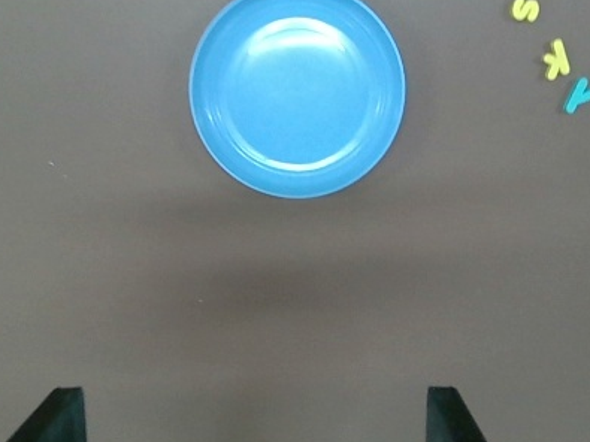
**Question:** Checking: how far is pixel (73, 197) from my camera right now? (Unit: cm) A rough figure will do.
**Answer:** 57 cm.

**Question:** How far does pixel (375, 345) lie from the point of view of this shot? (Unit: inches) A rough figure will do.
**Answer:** 24 in.

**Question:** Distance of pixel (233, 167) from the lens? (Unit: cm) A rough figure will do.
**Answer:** 54 cm.

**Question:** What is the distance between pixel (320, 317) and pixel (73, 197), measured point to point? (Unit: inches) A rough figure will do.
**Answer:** 11 in.

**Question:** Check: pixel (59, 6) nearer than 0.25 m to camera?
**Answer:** No.

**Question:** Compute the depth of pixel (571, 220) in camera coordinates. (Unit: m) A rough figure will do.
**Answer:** 0.58 m.

